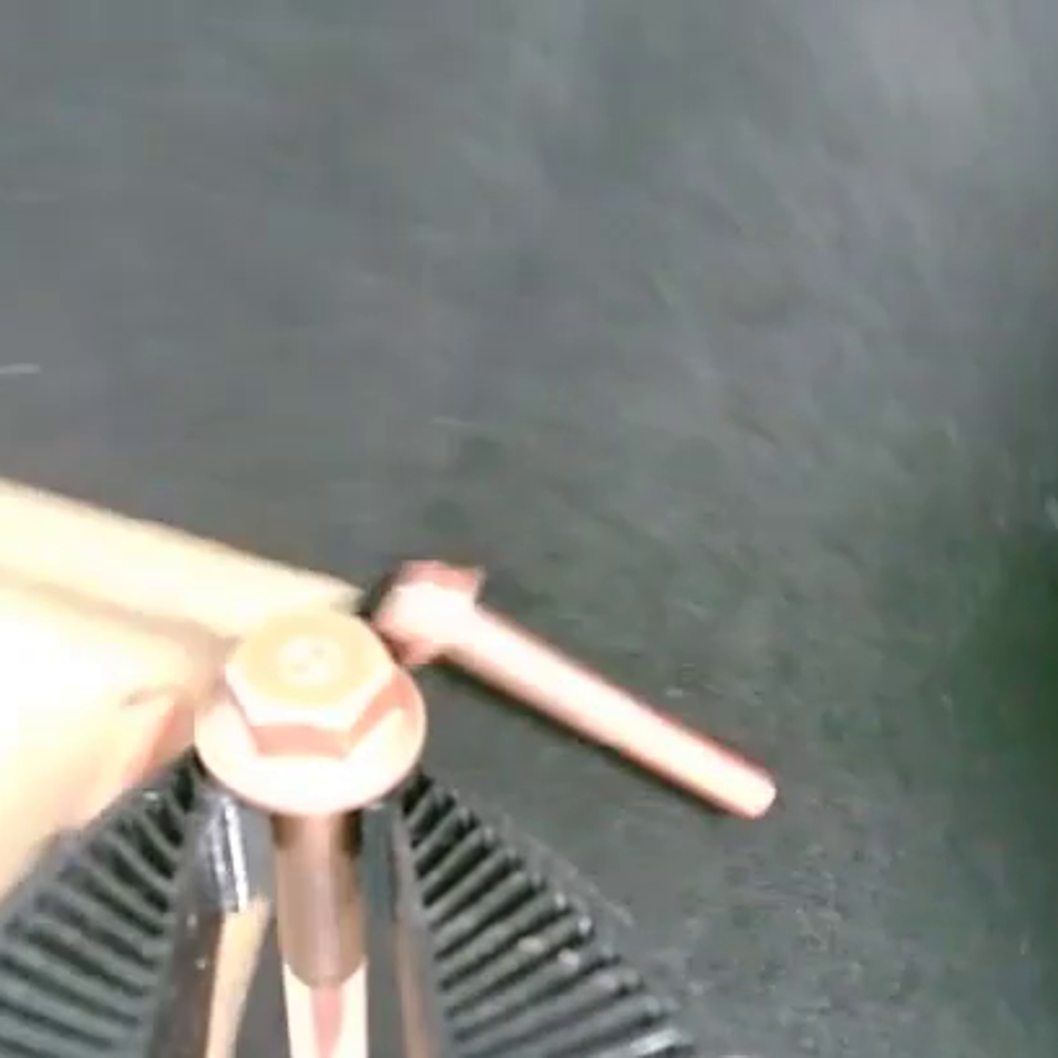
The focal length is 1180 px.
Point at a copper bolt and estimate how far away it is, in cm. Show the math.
Position in the image: (429, 615)
Endpoints: (388, 592), (729, 750)
Size in pixels = sqrt((729 - 388)^2 + (750 - 592)^2) = 376 px
Real size: about 6.5 cm
Distance from the camera = focal length * real size / size in pixels = 1180 * 6.5 / 376 = 20.4 cm
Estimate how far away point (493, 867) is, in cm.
10.4
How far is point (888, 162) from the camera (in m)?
0.178
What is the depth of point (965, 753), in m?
0.199
